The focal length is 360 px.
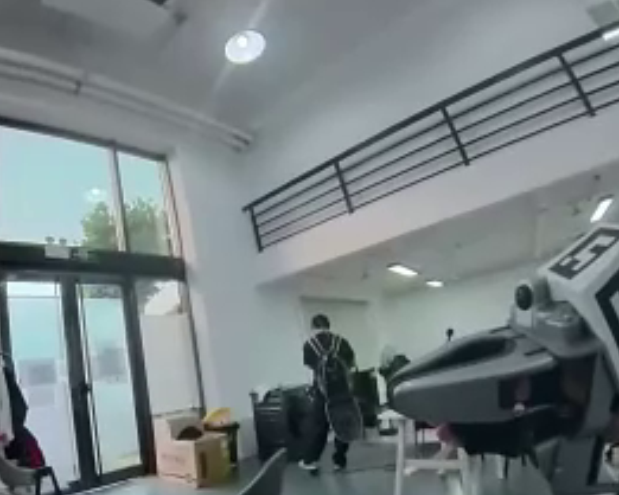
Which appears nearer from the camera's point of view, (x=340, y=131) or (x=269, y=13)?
(x=269, y=13)

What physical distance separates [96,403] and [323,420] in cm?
248.1

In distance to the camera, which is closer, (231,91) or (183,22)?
(183,22)

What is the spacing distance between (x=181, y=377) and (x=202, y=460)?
1.374 m

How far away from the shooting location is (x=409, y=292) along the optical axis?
21.436 feet

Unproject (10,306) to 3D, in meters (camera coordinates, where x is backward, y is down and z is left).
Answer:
(-2.606, 0.469, 2.806)

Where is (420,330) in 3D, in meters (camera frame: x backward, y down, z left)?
(-6.282, 1.278, -1.868)

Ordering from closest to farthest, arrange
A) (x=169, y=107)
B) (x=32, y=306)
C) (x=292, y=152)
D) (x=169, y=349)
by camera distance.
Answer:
(x=32, y=306) → (x=169, y=349) → (x=169, y=107) → (x=292, y=152)

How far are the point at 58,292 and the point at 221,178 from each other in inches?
137.67

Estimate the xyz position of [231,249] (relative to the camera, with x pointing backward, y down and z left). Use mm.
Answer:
(-5549, 17, 1156)

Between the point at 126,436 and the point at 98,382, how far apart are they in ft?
2.440

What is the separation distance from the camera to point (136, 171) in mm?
4930

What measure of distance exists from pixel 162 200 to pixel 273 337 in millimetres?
2760

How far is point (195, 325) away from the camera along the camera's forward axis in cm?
467.9

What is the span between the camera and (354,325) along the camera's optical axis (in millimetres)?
6491

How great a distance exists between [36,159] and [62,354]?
97.33 inches

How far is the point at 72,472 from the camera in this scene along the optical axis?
2522 millimetres

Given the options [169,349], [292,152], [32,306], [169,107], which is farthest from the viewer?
[292,152]

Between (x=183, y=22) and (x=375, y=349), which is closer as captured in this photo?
(x=183, y=22)

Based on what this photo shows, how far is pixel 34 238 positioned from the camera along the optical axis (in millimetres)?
3112

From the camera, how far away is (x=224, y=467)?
3332 mm

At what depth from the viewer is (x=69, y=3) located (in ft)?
10.120

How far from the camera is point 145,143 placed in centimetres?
506.2
